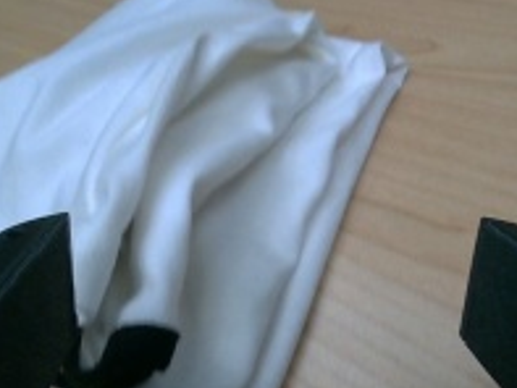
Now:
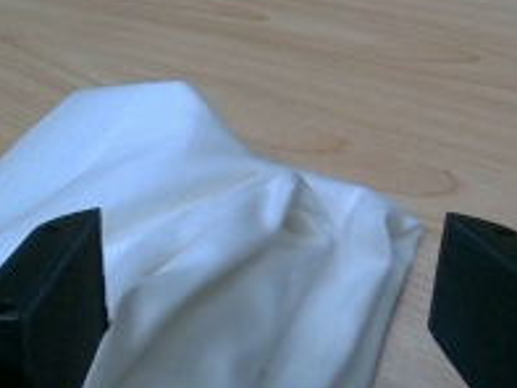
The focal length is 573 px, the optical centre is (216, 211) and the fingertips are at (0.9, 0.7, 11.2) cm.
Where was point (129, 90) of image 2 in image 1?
out of view
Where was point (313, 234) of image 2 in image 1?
[325, 59]
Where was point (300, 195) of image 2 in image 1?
[316, 31]
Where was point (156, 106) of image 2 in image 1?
out of view
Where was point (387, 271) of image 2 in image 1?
[381, 83]
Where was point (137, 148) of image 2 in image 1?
[193, 0]
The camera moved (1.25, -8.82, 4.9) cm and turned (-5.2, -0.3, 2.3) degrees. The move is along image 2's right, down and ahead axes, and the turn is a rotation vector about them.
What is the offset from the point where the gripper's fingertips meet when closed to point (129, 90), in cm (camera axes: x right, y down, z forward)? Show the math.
Same point in image 1: out of view, so can't triangulate
Depth by eye ≈ 19.4 cm
Right of the camera = (x - centre x) * depth / focal length = (129 - 216) * 19.4 / 573 = -2.9 cm
Down from the camera = (y - centre y) * depth / focal length = (90 - 211) * 19.4 / 573 = -4.1 cm
Offset = (right, down, depth) - fingertips = (-2.9, -4.1, 19.4) - (0.9, 0.7, 11.2) = (-3.8, -4.8, 8.2) cm
Is that point where the fingertips would close? no
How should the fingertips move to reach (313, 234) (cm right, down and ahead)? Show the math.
Same point in image 1: (325, 59)
Lens distortion: small
Without the rotation = (325, 59) rotated by (5.2, 0.3, -2.3) degrees = (324, -3)
Parallax in y = -3 - 234 = -237 px
Pixels from centre = -3 - 211 = -214 px
Depth = (focal length * move down - pixels from centre * move ahead) / parallax = (573 * (-8.82) - (-214) * 4.9) / (-237) = (-5053.86 - (-1048.6)) / (-237) = -4005.26 / (-237) = 16.9 cm
Right of the camera = (x - centre x) * depth / focal length = (313 - 216) * 16.9 / 573 = 2.9 cm
Down from the camera = (y - centre y) * depth / focal length = (234 - 211) * 16.9 / 573 = 0.7 cm
Offset = (right, down, depth) - fingertips = (2.9, 0.7, 16.9) - (0.9, 0.7, 11.2) = (2.0, 0.0, 5.7) cm
Is that point where the fingertips would close? no
